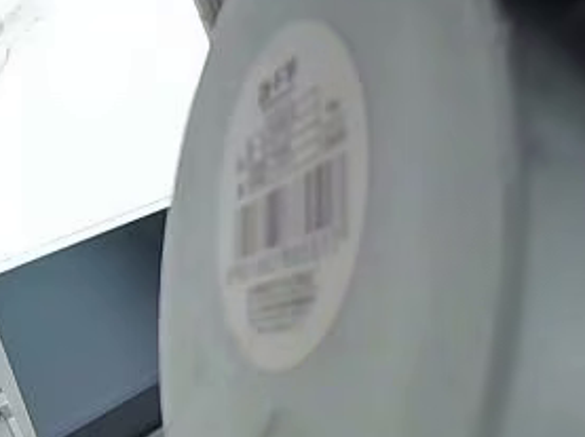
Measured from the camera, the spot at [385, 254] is 0.067 m away.
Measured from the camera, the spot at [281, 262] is 0.082 m away.
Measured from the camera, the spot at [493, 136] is 0.058 m away.
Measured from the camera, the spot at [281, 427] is 0.079 m away.
